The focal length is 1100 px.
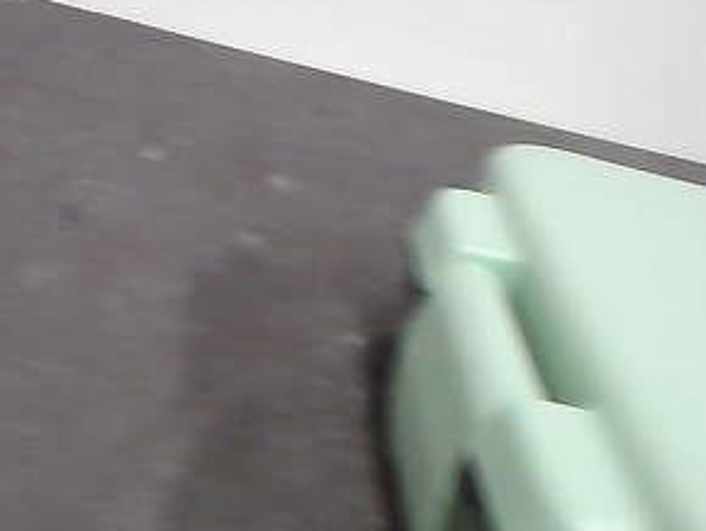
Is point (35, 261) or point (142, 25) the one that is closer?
point (35, 261)

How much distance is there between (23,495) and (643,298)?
18.2 cm

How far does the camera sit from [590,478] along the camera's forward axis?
24.1 cm

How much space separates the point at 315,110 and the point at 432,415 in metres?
0.367

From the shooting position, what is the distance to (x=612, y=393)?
10.58 inches

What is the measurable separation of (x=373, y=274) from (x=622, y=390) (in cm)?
22.6

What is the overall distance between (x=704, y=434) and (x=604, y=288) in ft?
0.224

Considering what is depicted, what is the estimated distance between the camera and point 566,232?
0.345 meters

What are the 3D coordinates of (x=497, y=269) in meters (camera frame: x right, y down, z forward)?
(0.044, 0.001, 0.340)

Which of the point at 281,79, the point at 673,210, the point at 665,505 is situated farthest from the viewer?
the point at 281,79

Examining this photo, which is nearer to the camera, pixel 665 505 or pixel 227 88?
pixel 665 505

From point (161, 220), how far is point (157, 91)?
0.498ft

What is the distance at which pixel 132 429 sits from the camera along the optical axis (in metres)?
0.341

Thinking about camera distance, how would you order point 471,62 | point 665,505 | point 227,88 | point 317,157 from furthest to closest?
point 471,62 > point 227,88 > point 317,157 > point 665,505

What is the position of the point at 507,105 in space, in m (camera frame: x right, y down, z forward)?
(0.102, -0.105, 0.754)

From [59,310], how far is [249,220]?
0.129 m

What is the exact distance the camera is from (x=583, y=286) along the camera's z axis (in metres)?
0.313

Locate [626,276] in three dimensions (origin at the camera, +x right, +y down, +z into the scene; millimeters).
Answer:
(79, 4, 326)

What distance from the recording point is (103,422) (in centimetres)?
33.9

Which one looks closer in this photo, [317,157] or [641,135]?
[317,157]

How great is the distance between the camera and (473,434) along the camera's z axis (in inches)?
10.74

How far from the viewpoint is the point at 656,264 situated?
341mm

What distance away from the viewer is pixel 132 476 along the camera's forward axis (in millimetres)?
321
